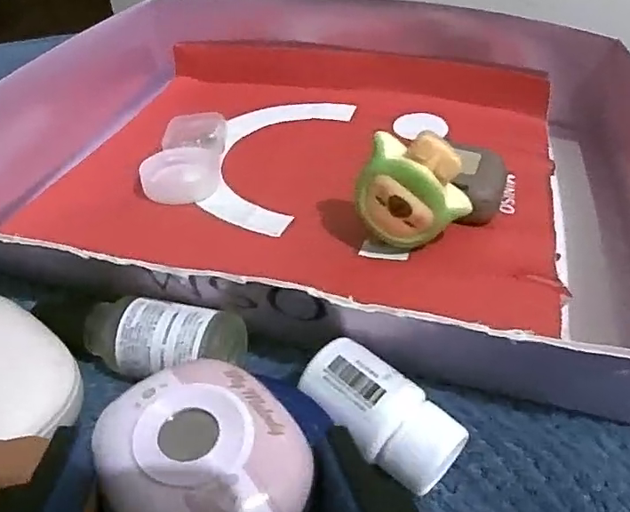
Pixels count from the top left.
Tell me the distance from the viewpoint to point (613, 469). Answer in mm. 148 mm.
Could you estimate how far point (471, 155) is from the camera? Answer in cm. 25 cm.
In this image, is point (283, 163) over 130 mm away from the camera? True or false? True.
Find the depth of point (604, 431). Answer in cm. 16 cm.
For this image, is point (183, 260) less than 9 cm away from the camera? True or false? False.
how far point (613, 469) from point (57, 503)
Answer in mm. 161 mm.
